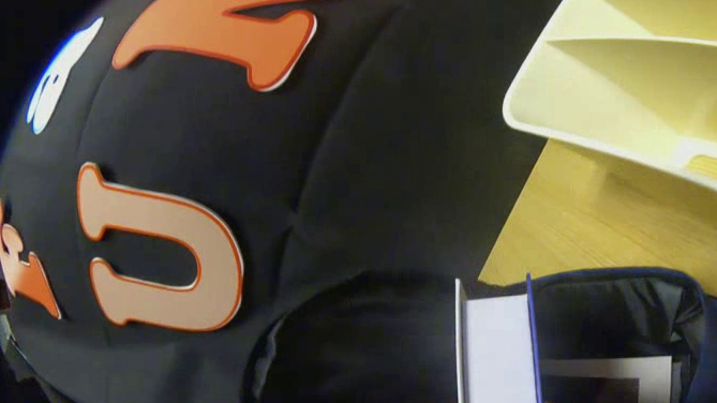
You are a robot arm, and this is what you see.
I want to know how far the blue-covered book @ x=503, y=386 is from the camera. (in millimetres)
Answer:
Around 104 mm.
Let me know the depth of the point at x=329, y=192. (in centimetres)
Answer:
Around 39 cm.
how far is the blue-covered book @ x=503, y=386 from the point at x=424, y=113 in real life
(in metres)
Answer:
Around 0.38 m.
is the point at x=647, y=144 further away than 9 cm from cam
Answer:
Yep.
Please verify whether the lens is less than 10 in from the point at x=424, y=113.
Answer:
Nope.
